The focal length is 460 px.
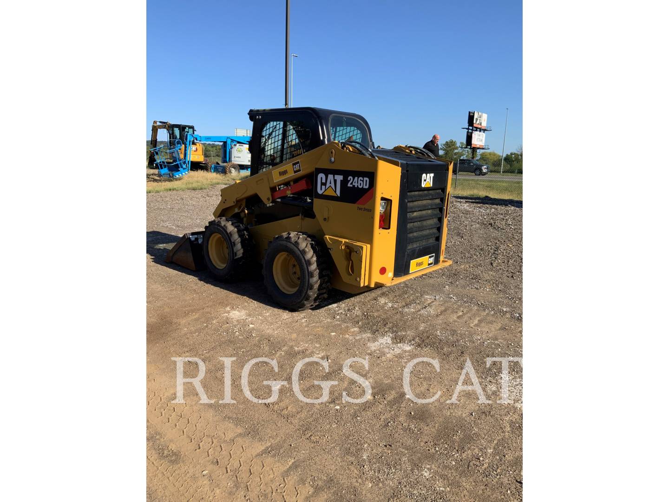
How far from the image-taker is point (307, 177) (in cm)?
587

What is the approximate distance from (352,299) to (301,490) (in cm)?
340

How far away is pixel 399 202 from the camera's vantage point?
5.13 m

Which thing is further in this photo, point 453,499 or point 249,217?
point 249,217

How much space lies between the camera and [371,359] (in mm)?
4414

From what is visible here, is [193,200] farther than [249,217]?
Yes

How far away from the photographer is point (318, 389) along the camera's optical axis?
3854 millimetres

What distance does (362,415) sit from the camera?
3502 mm

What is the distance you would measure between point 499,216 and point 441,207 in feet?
17.1

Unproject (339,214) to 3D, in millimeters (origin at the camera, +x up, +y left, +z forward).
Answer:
(414, -61, 5305)

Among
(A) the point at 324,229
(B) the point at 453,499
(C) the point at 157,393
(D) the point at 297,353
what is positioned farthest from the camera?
(A) the point at 324,229

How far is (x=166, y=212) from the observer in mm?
13867

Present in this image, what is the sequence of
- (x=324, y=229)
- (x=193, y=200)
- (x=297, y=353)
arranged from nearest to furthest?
(x=297, y=353)
(x=324, y=229)
(x=193, y=200)

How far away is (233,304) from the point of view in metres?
5.89

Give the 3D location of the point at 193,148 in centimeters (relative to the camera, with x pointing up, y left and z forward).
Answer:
(602, 835, 2722)

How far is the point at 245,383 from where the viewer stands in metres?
3.92

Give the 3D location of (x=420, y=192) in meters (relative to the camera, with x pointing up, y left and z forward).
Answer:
(0.68, -1.01, 5.41)

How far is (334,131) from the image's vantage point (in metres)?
6.16

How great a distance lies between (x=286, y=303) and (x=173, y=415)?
2378 millimetres

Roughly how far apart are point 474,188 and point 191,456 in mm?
19109

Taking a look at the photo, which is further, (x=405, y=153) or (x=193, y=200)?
(x=193, y=200)

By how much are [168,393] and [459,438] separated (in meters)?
2.29

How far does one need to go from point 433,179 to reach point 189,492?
13.7ft
